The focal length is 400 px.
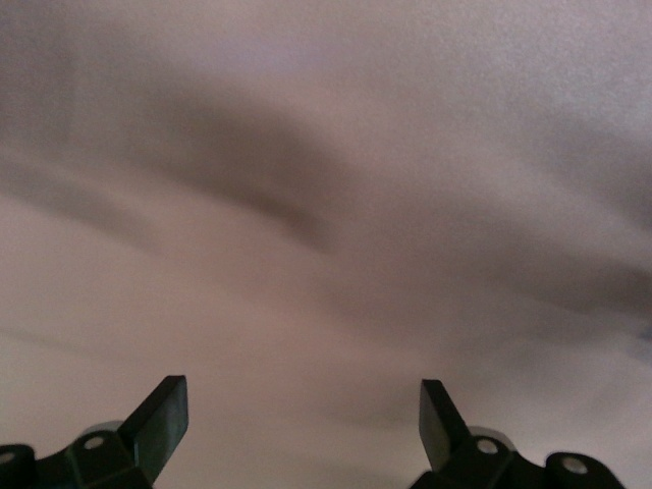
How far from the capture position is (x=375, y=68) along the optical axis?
15.9 centimetres

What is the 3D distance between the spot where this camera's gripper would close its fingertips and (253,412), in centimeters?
17.0

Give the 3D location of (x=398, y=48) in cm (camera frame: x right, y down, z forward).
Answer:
(2.7, -7.9, 15.4)

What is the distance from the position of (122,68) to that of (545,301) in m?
0.257

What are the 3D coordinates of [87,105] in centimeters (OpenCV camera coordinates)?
(-10.3, -6.1, 16.7)

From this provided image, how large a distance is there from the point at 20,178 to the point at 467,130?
210mm

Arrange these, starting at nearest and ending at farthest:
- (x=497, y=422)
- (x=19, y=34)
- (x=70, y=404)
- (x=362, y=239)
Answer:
(x=19, y=34)
(x=362, y=239)
(x=70, y=404)
(x=497, y=422)

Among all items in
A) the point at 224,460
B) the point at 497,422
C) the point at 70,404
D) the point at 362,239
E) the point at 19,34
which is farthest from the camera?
the point at 224,460

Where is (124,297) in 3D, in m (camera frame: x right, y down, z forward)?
(-0.122, 0.029, 0.235)

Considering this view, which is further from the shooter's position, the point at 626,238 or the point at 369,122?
the point at 626,238

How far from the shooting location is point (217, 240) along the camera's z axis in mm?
210

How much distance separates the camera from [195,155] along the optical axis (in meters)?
0.181

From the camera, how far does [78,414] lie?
31.2 centimetres

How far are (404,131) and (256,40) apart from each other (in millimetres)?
72

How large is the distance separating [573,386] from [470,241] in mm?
177

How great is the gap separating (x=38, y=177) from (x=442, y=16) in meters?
0.194

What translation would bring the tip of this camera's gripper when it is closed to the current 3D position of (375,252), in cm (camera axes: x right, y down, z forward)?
(3.6, -6.0, 5.2)

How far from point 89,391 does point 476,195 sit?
0.993 ft

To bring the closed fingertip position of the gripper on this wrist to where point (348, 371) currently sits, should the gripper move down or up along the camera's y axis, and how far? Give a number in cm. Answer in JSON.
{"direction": "down", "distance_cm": 2.6}

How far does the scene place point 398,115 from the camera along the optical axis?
0.171m

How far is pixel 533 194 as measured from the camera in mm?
197

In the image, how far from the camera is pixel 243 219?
7.97 inches

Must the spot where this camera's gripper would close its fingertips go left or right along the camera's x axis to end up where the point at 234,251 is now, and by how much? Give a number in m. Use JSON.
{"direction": "left", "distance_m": 0.041}

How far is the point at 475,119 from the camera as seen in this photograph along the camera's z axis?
17.3cm

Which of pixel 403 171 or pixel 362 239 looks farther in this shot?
pixel 362 239

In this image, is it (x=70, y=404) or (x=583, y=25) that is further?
(x=70, y=404)

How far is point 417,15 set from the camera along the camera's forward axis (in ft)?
0.484
